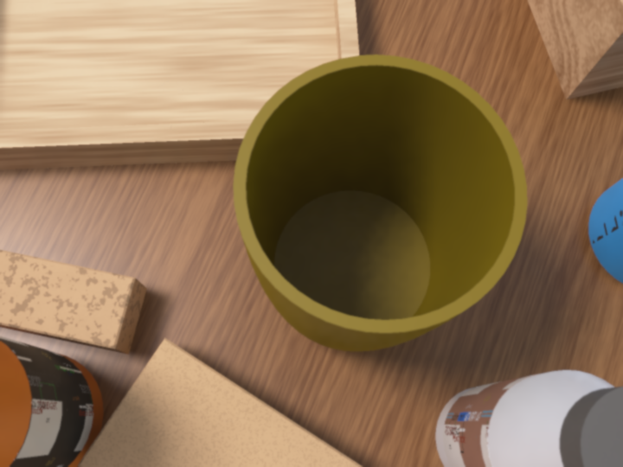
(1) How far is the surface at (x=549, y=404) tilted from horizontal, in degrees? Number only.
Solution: 72
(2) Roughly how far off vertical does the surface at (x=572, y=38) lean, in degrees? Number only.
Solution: 0
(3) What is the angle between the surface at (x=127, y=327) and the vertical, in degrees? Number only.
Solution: 0
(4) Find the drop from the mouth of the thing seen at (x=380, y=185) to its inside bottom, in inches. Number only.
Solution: 4.0
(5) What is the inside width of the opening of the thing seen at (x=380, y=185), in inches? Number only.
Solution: 3.1
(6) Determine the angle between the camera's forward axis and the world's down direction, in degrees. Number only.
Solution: 16
